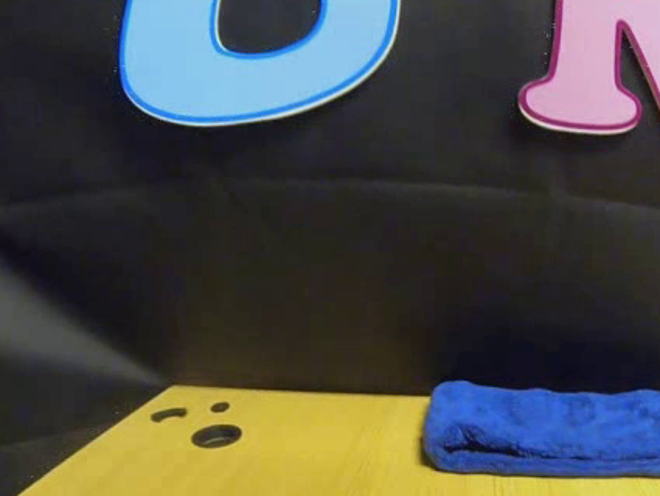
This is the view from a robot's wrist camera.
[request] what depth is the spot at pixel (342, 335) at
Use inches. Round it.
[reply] about 22 inches
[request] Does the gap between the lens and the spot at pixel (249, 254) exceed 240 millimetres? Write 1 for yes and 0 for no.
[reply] 1
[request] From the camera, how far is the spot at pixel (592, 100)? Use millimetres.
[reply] about 424 millimetres
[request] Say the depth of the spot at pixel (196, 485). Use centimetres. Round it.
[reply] about 41 centimetres
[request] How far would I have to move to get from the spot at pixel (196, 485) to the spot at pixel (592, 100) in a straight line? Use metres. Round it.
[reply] about 0.56 metres
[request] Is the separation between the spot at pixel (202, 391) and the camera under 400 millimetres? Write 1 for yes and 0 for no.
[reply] 0
